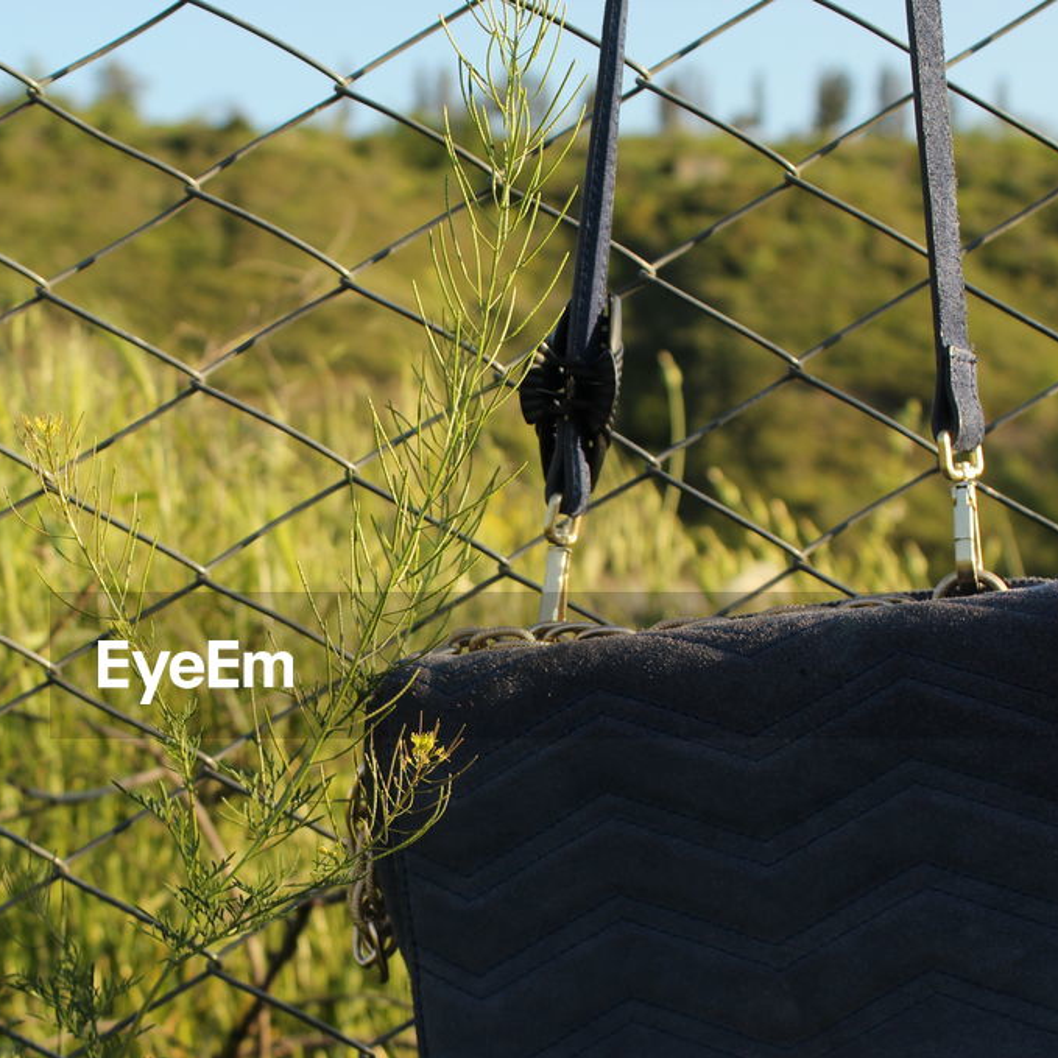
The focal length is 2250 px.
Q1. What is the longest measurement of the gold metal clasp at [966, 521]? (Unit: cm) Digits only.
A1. 4.7

